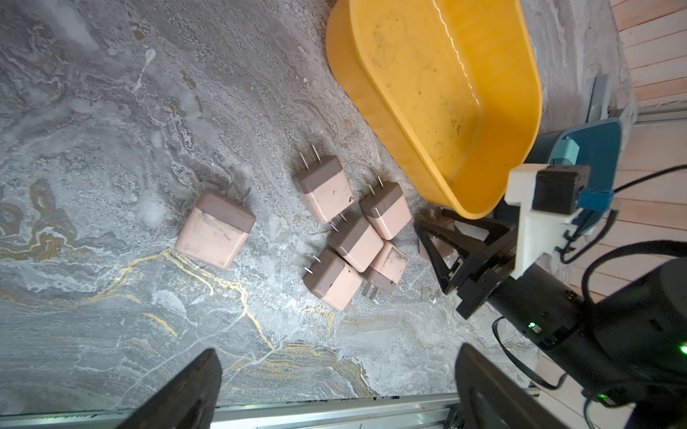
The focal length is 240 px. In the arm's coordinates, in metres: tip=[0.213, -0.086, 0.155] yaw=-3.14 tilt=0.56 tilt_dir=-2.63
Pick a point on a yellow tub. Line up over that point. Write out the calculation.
Yellow tub: at (433, 64)
Spot straight below the gripper: (261, 249)
Gap right in the image ≈ 0.188 m
Gap up in the image ≈ 0.168 m
Image right, in the arm's axes = (cos(yaw), sin(yaw)) = (cos(-3.14), sin(-3.14)) = (-1.000, -0.002)
Image up, in the arm's axes = (-sin(yaw), cos(yaw)) = (0.002, -1.000)
Move = gap right × image right + gap up × image up = 0.188 × (-1.000, -0.002) + 0.168 × (0.002, -1.000) = (-0.188, -0.168) m
Goal = tip + move = (0.213, -0.086) + (-0.188, -0.168) = (0.025, -0.254) m
Distance to move = √((-0.188)² + (-0.168)²) = 0.252 m
Already lined up (within 0.02 m)? 0.252 ≥ 0.02, so no
